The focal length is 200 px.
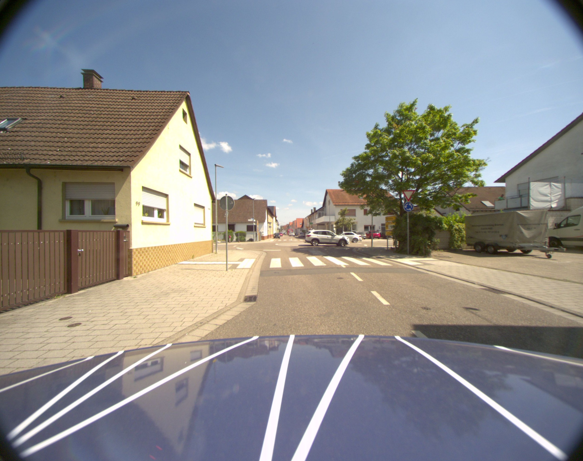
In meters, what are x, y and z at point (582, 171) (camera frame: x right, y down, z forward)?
(22.95, -4.85, 16.21)

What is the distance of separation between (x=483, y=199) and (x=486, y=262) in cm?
3802

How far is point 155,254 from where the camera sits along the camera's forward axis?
26.7 ft

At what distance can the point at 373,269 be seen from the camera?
8796 millimetres

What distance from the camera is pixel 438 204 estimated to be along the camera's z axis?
12222 mm

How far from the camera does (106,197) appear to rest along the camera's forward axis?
271 inches

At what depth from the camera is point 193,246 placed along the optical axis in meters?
11.6

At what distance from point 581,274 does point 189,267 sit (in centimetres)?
1495

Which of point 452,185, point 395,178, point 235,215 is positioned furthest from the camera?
point 235,215

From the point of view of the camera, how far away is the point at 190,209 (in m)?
11.3

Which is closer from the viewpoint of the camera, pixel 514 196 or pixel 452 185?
pixel 452 185

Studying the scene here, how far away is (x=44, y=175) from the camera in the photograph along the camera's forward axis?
263 inches

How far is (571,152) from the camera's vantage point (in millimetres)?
16785

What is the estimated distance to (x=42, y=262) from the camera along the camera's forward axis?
4460 mm

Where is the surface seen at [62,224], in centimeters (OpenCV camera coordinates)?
(-749, -26, 666)

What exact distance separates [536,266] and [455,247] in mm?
5426

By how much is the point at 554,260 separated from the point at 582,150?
14.4 meters

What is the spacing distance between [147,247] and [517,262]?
16.2m

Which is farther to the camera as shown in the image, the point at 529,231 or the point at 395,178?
the point at 395,178

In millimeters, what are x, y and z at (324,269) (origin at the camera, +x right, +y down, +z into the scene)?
(1380, 1559, 8782)

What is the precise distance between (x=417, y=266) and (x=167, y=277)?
1044 cm

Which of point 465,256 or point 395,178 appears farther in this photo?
point 395,178

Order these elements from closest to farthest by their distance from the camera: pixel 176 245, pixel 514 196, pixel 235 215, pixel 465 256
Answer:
pixel 176 245, pixel 465 256, pixel 514 196, pixel 235 215
